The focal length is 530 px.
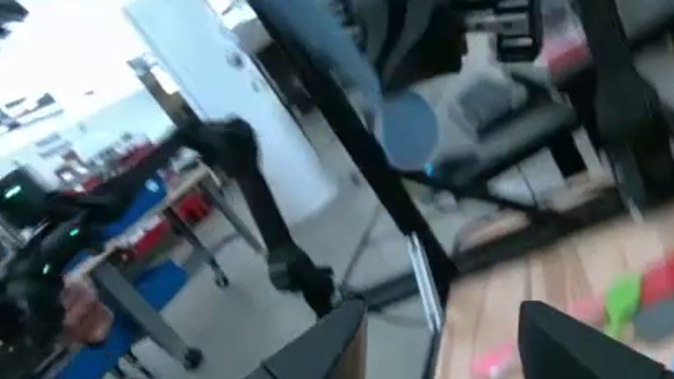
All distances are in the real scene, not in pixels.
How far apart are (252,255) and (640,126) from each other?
457.8cm

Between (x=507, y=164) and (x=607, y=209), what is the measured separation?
325 millimetres

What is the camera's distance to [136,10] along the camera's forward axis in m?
4.32

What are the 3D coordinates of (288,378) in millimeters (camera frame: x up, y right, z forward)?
(-25, -6, 70)

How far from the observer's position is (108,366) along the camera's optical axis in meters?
3.31

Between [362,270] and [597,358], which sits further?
[362,270]

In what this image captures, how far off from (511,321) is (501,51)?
0.43 m

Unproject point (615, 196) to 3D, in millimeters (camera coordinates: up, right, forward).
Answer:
(-10, 417, 752)

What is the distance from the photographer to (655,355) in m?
0.50

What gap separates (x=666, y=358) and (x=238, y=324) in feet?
11.91

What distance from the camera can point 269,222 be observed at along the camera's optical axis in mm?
959

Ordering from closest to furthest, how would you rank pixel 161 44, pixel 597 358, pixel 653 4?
pixel 597 358
pixel 653 4
pixel 161 44

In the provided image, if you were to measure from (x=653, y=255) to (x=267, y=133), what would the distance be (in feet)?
13.89

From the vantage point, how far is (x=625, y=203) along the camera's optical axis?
2.371 feet

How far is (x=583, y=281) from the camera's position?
2.173ft

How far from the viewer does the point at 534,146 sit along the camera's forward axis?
103.3 cm

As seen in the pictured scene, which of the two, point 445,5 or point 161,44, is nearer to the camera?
point 445,5

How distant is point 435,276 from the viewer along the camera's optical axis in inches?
33.41

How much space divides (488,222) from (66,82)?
521.6cm

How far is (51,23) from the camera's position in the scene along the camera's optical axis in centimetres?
512.1

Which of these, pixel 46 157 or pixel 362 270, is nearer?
pixel 362 270

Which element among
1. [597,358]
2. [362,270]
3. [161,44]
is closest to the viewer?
[597,358]

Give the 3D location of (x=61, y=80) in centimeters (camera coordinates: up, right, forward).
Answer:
(98.5, -250.8, 522.9)
